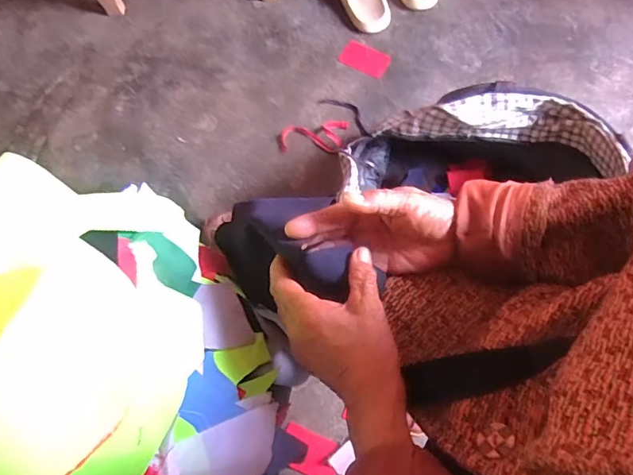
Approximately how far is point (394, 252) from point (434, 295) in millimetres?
51

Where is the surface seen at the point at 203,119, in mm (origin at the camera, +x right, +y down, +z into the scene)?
(-225, -241, 1025)

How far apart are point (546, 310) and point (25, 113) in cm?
111.8

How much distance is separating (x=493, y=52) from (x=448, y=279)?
0.77 meters

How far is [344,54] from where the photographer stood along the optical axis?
1015 mm

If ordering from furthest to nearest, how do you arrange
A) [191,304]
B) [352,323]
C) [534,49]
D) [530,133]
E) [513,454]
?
[534,49], [530,133], [191,304], [352,323], [513,454]

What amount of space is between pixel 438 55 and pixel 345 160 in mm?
426

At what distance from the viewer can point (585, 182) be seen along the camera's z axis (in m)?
0.38

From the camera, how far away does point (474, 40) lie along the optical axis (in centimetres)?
100.7

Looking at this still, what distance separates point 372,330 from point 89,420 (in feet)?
0.59

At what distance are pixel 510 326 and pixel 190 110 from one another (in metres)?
0.87

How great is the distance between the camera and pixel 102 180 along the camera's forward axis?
1004 millimetres

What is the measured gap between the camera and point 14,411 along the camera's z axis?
0.27 metres

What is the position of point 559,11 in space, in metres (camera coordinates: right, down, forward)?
(0.527, -0.489, 0.991)

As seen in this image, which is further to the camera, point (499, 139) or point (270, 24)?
point (270, 24)

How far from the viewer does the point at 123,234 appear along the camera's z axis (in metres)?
0.39

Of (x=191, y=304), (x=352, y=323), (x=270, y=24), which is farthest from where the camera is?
(x=270, y=24)

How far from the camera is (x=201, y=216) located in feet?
3.08

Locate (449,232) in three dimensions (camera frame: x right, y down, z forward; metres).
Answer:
(0.113, -0.004, 0.391)

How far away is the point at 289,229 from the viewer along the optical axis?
0.38 m

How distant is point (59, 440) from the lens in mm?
267

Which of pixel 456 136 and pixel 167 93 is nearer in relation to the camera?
pixel 456 136

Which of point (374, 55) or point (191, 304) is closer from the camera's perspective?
point (191, 304)
